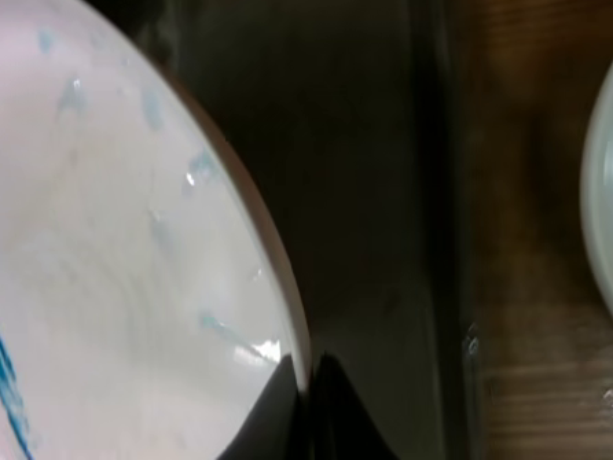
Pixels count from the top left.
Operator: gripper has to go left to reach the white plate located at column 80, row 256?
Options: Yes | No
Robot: Yes
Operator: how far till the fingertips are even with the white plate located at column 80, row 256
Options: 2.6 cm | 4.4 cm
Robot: 4.4 cm
